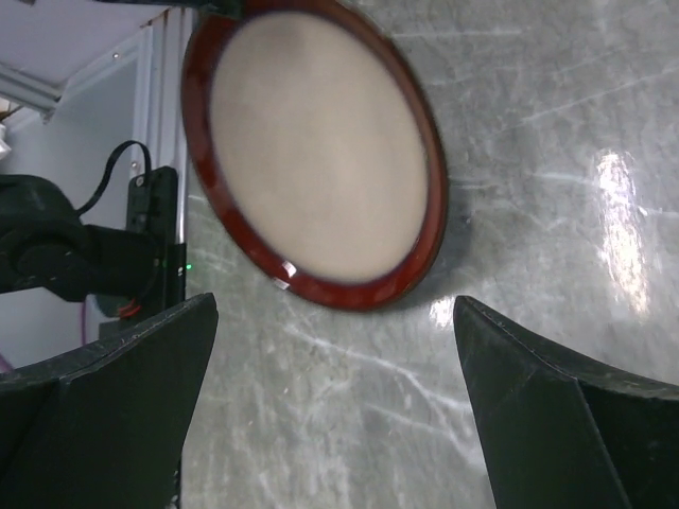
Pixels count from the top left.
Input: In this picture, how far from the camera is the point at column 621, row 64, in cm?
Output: Depth: 23.2 centimetres.
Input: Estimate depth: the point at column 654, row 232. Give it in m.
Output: It's about 0.213 metres away.
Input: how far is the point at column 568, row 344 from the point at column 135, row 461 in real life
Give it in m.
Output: It's about 0.214 metres.
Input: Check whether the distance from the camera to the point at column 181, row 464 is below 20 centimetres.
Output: Nope.
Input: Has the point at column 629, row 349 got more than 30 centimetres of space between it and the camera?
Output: Nope.
